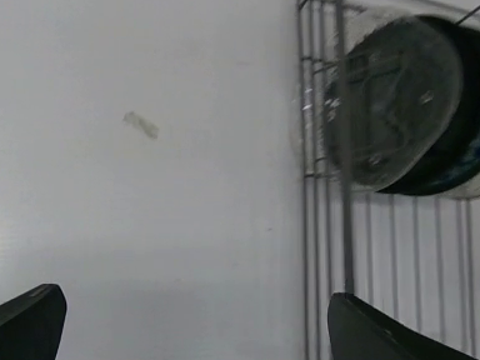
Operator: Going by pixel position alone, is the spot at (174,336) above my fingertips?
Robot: no
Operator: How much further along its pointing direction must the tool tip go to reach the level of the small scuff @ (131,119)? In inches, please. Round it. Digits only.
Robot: 10
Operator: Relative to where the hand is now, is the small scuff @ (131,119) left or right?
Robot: left
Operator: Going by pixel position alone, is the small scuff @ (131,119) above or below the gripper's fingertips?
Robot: above
